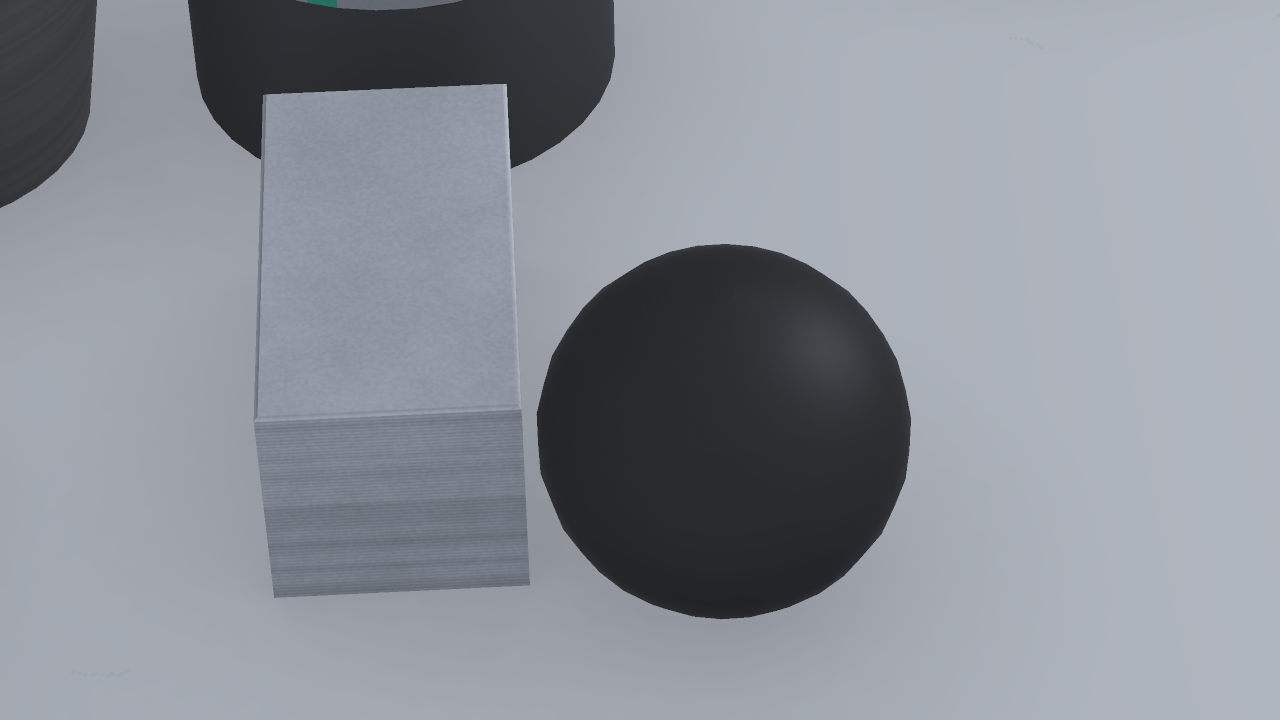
The block measures 4 cm across.
For the ball, the width is 6 cm.
In camera coordinates, the block has a depth of 57 cm.
